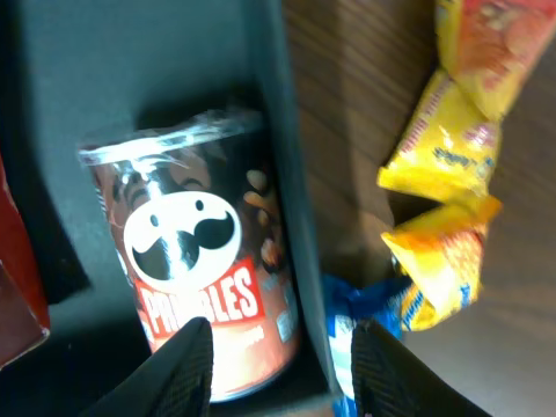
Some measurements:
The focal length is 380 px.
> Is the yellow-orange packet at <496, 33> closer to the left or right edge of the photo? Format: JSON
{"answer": "right"}
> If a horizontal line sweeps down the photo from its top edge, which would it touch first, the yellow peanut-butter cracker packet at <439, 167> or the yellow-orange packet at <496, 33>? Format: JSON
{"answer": "the yellow-orange packet"}
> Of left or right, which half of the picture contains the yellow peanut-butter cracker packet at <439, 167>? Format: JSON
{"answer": "right"}
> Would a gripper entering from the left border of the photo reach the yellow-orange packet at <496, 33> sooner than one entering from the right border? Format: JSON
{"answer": "no"}
